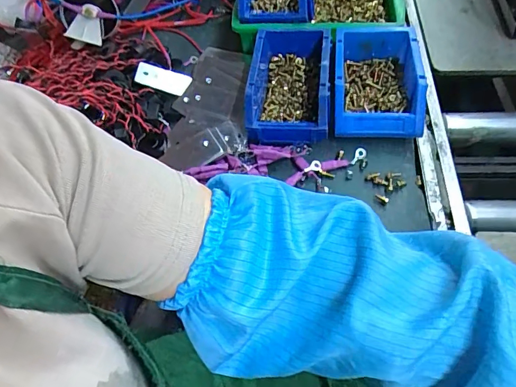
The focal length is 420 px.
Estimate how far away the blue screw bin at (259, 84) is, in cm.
55.6
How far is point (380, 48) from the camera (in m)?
0.519
